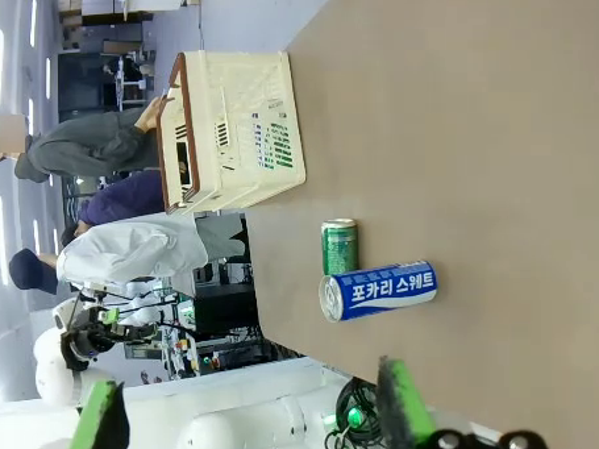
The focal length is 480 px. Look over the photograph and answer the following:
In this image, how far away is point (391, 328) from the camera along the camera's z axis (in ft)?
2.08

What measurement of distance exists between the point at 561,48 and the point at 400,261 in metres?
0.34

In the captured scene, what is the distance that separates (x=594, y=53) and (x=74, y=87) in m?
5.99

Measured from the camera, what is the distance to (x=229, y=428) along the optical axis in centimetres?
89.3

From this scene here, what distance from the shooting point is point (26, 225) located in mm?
4935

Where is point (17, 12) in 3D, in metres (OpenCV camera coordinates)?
(-3.228, -2.555, 4.528)

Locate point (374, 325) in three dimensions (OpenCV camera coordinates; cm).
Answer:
(11.0, 14.5, 67.5)

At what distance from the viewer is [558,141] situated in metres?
0.36

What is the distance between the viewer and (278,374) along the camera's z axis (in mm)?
1941

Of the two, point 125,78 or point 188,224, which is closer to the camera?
point 188,224

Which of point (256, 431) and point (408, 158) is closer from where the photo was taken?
point (408, 158)

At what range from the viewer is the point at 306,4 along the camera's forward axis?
2.44 meters

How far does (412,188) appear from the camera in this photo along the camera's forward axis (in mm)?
566

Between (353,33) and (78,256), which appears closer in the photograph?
(353,33)

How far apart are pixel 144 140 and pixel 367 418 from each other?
1494 millimetres

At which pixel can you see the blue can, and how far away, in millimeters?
(378, 292), 509 millimeters

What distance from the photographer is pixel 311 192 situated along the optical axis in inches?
32.81

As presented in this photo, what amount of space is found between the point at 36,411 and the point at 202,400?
691 millimetres
